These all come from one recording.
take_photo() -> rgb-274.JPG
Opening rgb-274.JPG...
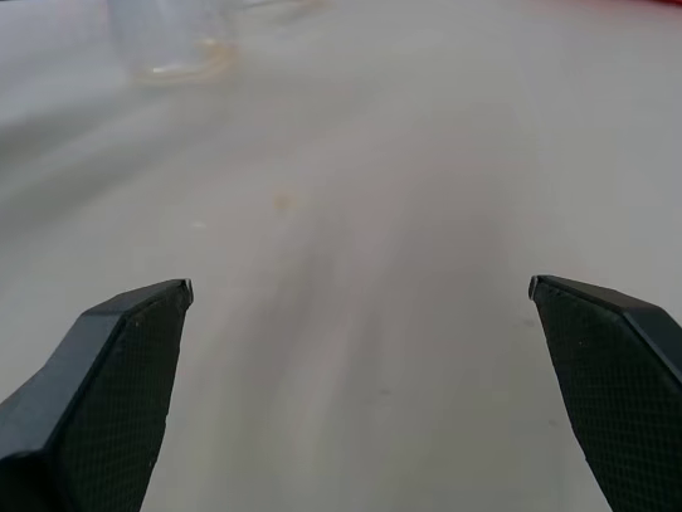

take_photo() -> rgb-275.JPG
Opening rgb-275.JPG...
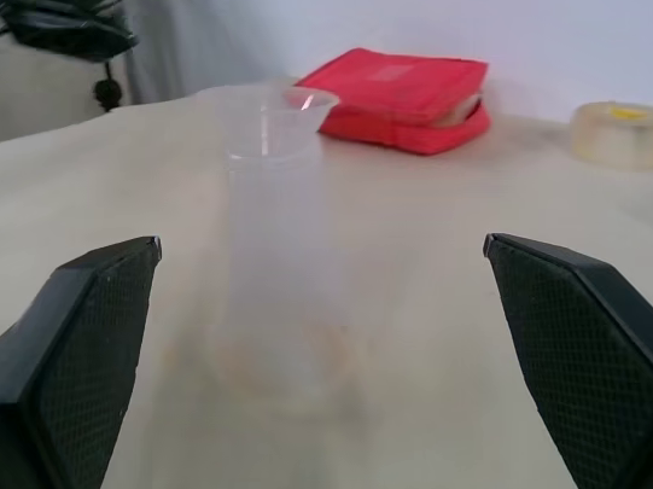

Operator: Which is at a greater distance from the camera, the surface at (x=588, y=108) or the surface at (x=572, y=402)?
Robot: The surface at (x=588, y=108) is further.
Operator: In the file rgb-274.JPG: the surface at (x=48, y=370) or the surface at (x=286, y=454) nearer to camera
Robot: The closer one is the surface at (x=48, y=370).
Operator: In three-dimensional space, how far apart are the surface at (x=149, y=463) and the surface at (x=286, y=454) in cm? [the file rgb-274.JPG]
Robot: ~7.6 centimetres
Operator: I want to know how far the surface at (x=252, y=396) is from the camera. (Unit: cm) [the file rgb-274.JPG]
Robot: It's roughly 16.3 centimetres from the lens.
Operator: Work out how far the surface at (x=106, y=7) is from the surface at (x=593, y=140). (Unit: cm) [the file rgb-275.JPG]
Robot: That's roughly 52.7 centimetres.
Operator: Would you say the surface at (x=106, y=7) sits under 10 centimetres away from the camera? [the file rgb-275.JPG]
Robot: No.
